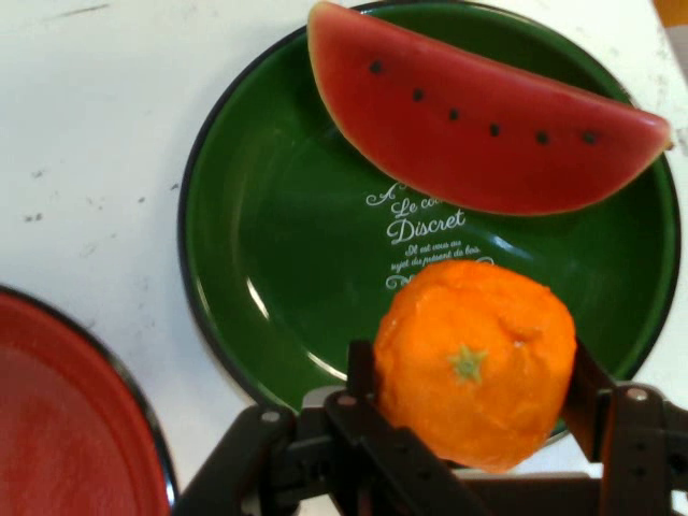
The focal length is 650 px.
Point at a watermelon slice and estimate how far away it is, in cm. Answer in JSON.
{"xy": [484, 129], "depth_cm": 27.3}
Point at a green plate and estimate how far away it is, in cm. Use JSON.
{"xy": [289, 269], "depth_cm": 31.4}
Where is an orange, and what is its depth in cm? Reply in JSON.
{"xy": [475, 363], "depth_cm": 15.3}
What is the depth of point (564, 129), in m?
0.257
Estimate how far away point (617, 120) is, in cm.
24.7
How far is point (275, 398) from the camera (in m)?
0.273
